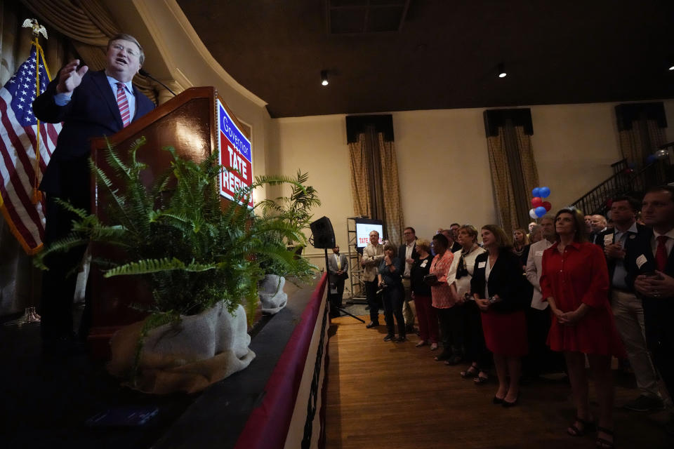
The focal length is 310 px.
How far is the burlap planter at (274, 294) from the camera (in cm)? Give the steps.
Opposite edges: (273, 274), (273, 314)
Actual size ~ 18.9 cm
Apparent size = 314 - 274 = 40 px
Depth = focal length * actual size / apparent size = 310 * 18.9 / 40 = 146.5 cm
